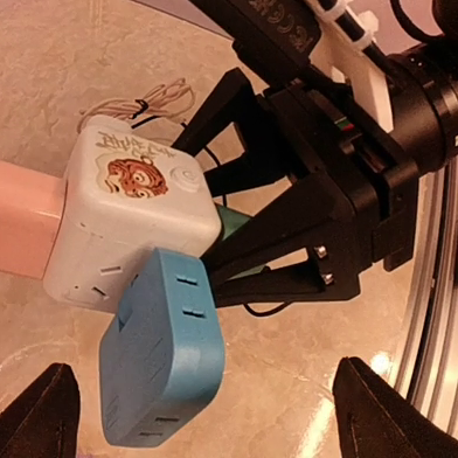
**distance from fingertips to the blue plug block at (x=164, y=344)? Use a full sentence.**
The distance separating the blue plug block at (x=164, y=344) from the fingertips is 0.7 inches.

